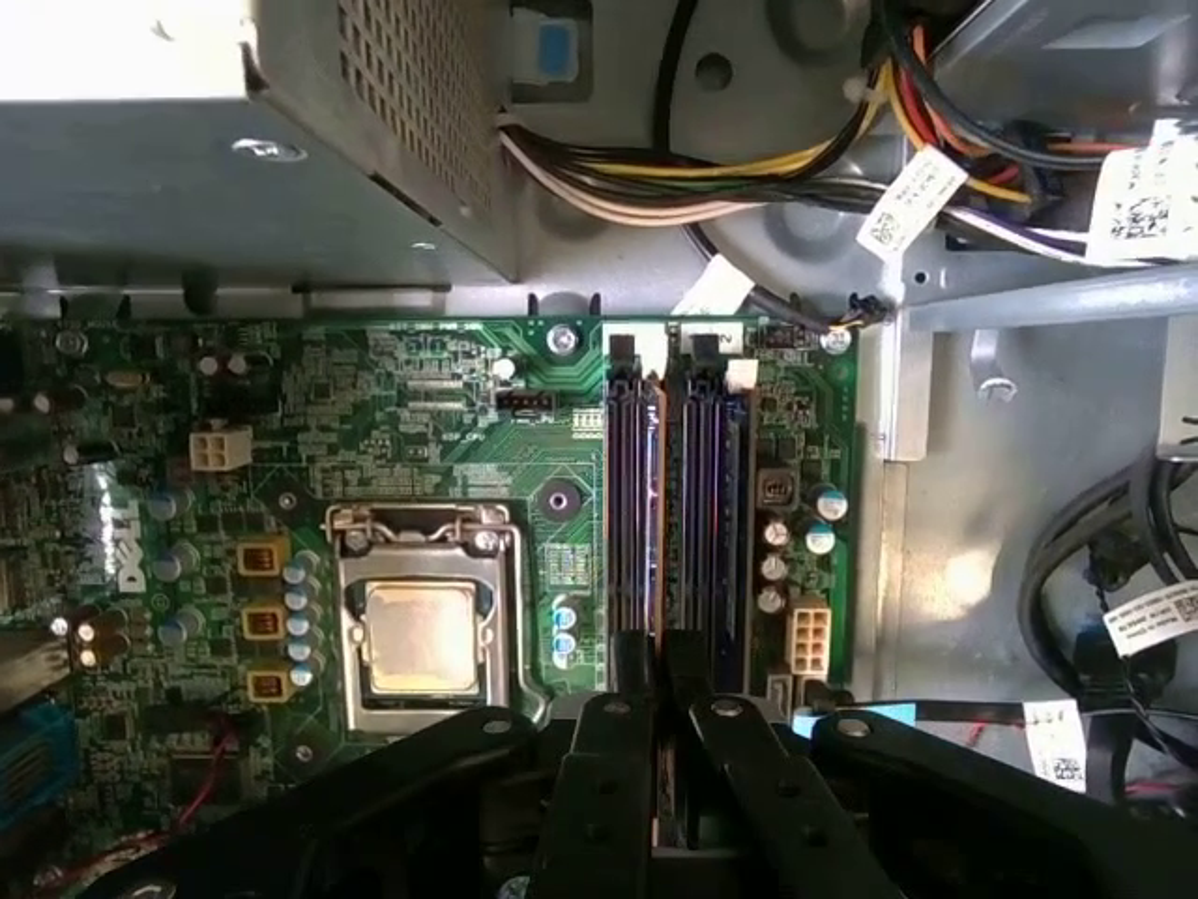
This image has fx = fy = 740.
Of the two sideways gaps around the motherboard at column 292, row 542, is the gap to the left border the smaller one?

yes

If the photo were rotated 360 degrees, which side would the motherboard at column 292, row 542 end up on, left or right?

left

